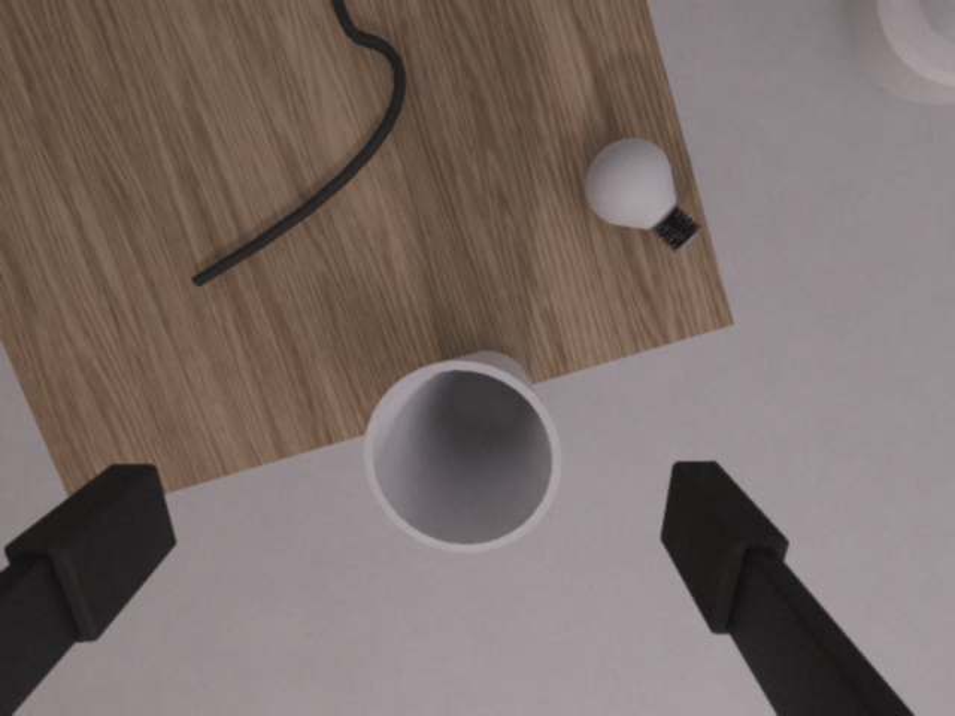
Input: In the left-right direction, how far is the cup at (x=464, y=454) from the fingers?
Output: right 0.008 m
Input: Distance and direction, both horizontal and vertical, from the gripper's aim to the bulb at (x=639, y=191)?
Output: right 0.084 m, up 0.058 m
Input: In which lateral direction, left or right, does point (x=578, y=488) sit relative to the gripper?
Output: right
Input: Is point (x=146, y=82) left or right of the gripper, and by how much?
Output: left 0.167 m
